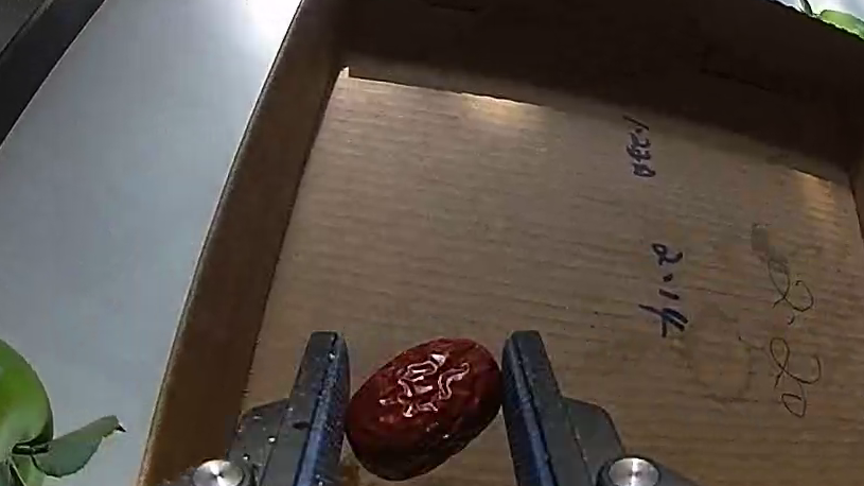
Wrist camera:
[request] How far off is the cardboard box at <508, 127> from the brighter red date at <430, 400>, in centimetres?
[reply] Estimated: 9.5 centimetres.
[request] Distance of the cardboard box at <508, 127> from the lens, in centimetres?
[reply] Roughly 18.3 centimetres from the viewpoint.
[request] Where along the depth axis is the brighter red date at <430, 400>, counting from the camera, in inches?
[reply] Depth: 4.2 inches.
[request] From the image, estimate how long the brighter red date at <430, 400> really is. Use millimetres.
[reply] Maybe 30 millimetres.
